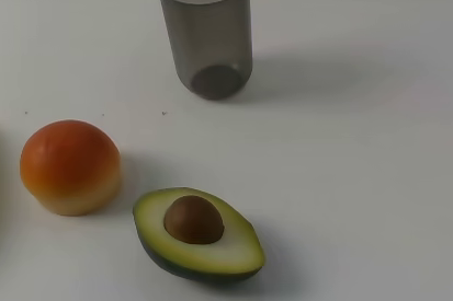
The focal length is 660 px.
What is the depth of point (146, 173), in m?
0.50
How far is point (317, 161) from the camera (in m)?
0.51
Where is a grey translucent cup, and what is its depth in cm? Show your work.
Location: (207, 16)
Edge pixels: (167, 28), (250, 25)
Size in the image = √((250 - 167)² + (28 - 25)²) = 83 px
Real size ≈ 6.6 cm
Depth = focal length × real size / size in the image = 660 × 6.6 / 83 = 52.5 cm
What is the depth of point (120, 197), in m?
0.49
